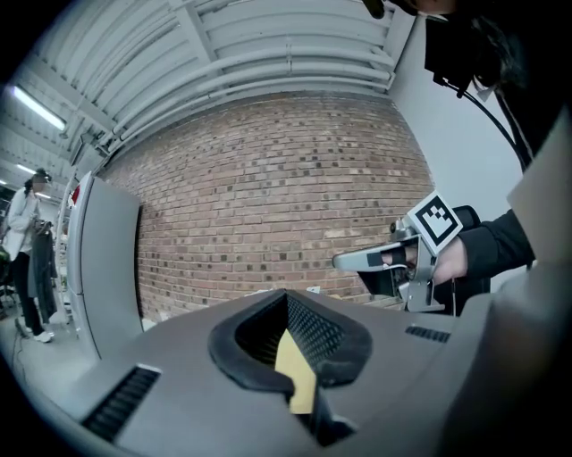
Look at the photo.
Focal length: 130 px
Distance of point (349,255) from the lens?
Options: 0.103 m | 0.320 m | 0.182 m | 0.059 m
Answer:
0.182 m
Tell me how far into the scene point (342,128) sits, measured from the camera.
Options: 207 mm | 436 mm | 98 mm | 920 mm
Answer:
920 mm
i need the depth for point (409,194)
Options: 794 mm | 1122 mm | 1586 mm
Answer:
794 mm
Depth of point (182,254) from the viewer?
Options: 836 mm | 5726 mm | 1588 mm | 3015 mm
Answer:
836 mm
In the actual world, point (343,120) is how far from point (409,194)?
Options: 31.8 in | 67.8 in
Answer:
31.8 in
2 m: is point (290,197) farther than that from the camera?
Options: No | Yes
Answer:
No
